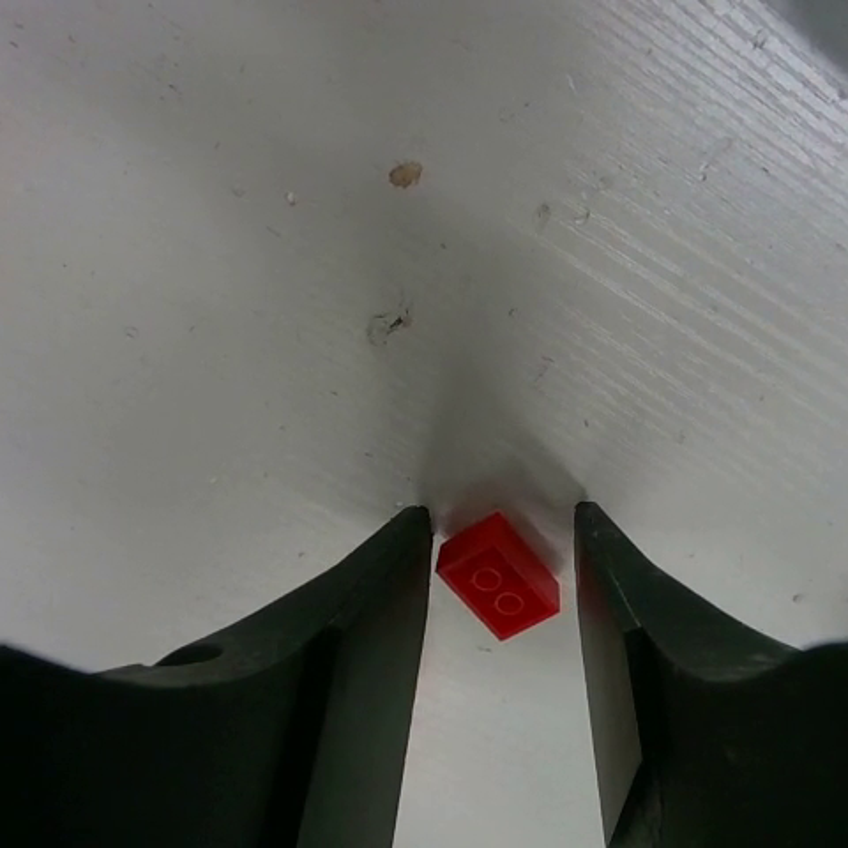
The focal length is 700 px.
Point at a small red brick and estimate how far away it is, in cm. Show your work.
Pixel: (490, 566)
Opposite edges: (460, 531), (535, 623)
Span in pixels = sqrt((535 - 460)^2 + (623 - 531)^2) = 119 px
Physical span ≈ 2.6 cm
Depth = focal length * physical span / span in pixels = 700 * 2.6 / 119 = 15.3 cm
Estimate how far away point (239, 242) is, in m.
0.12
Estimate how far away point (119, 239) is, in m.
0.12
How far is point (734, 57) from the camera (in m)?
0.11
